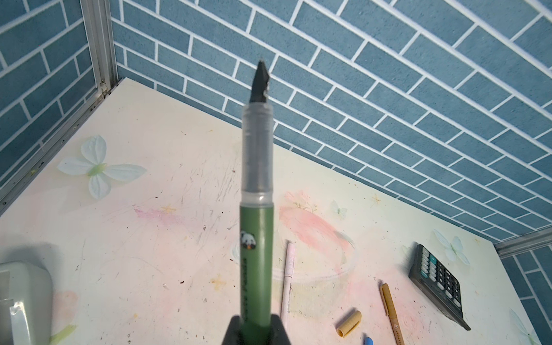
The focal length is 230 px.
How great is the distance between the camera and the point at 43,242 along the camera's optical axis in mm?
254

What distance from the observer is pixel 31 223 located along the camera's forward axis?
260mm

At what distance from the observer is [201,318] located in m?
0.288

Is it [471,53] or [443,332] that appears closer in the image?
[471,53]

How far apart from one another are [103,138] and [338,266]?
1.595 feet

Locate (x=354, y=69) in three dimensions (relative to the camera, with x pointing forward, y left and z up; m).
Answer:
(0.448, -0.140, 0.173)

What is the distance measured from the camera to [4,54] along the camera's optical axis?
0.266 m

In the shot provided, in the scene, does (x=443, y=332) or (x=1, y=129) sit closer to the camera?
(x=1, y=129)

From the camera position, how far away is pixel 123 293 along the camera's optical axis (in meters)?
0.264

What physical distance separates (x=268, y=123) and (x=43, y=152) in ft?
1.556

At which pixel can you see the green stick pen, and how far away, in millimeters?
(256, 253), 73 millimeters

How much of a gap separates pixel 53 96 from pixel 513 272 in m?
1.249

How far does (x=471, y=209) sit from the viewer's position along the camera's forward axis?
0.683 m

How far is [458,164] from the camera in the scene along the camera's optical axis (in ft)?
1.890

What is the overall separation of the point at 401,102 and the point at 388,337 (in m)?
0.412

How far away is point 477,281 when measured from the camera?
2.035 ft

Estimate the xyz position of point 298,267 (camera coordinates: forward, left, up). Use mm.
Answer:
(403, -38, -162)

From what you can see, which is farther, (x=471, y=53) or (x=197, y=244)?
(x=471, y=53)
